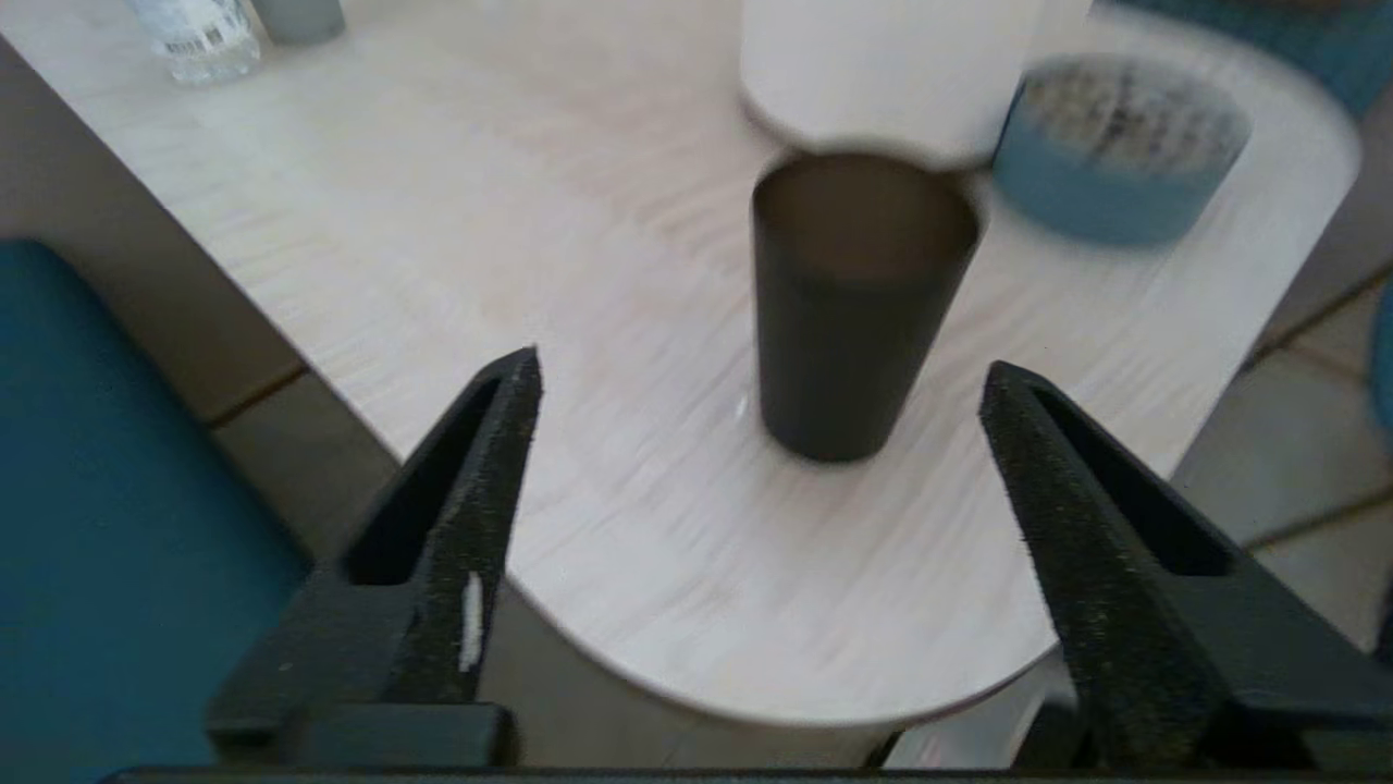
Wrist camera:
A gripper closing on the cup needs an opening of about 6.8 cm.
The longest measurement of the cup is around 12.2 cm.
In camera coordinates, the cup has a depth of 22.2 cm.
